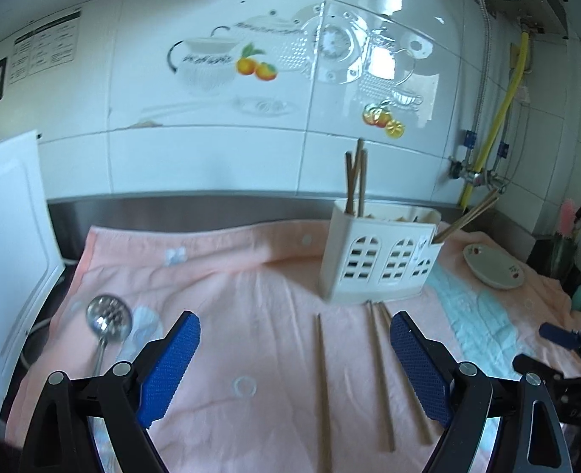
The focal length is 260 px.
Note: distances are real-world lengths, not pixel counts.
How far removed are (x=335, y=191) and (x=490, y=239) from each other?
1.621 feet

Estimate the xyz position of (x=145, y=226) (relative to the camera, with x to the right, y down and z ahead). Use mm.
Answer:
(-243, -17, 392)

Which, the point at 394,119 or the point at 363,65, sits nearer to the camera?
the point at 363,65

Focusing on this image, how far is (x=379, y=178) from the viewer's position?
49.2 cm

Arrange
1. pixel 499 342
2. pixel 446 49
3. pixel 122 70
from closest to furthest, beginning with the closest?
pixel 122 70 → pixel 499 342 → pixel 446 49

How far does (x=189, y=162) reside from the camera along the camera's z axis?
0.388 metres

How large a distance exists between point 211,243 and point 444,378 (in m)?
0.401

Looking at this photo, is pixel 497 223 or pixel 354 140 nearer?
pixel 354 140

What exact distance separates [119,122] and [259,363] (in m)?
0.404

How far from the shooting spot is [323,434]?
20.2cm

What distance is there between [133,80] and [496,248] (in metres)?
0.891

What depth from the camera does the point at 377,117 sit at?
426 mm

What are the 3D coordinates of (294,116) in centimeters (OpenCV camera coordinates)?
(0.7, -19.5, 39.5)

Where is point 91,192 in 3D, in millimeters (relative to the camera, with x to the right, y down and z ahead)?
(-346, -79, 355)

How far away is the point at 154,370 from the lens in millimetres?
68

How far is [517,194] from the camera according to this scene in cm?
55.5

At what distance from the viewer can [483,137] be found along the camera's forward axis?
19.77 inches

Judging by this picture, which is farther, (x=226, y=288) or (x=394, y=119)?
(x=394, y=119)

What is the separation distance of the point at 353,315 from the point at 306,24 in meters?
0.461

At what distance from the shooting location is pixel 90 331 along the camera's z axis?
240 mm

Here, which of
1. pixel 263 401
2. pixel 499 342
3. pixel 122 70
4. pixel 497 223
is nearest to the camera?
pixel 263 401

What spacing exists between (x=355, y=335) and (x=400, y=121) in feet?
1.296

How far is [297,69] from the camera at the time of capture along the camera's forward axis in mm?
354
